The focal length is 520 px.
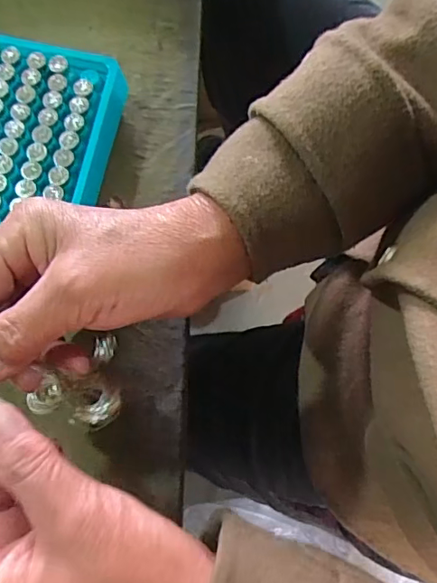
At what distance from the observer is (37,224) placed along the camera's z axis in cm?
22.2

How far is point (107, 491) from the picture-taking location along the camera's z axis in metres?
0.200

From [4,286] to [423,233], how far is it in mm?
190

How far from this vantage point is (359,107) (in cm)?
23.5

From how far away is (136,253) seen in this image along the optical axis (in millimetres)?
217

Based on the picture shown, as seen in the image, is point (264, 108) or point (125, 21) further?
point (125, 21)

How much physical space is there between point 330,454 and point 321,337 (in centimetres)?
8.8

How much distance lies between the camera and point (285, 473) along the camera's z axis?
0.447m

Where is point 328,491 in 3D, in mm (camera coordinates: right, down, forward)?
(86, 156, 402)

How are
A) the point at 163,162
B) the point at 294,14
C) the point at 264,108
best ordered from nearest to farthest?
the point at 264,108 → the point at 163,162 → the point at 294,14

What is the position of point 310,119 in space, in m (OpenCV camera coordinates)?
(0.040, -0.075, 0.236)

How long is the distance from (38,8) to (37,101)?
0.310 ft

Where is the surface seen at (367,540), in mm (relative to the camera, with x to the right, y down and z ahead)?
(115, 192, 394)

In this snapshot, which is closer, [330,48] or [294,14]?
[330,48]

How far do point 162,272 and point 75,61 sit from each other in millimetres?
174

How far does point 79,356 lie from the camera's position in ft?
0.788

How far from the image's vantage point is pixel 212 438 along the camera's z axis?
1.538 feet

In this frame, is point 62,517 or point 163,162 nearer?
point 62,517

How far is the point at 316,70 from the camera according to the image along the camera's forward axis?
0.796 ft

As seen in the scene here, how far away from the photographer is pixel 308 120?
0.773ft

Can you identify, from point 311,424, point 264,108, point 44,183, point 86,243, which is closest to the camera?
point 86,243

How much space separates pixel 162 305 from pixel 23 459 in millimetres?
84

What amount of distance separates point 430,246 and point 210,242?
9.9 cm
